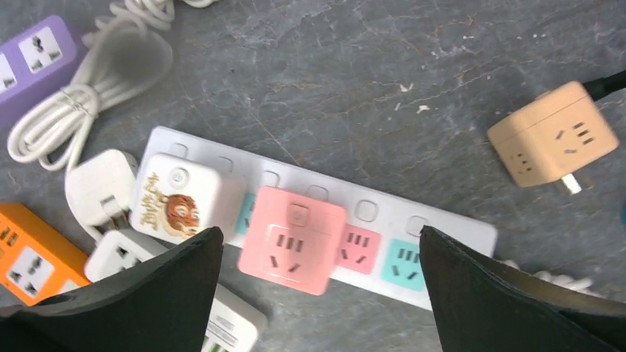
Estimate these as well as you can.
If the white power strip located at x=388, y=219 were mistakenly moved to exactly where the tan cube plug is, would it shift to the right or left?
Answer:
right
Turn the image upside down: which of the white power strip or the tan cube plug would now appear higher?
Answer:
the white power strip
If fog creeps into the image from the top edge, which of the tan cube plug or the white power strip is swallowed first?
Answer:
the tan cube plug
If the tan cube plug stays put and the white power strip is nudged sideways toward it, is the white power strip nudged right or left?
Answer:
right
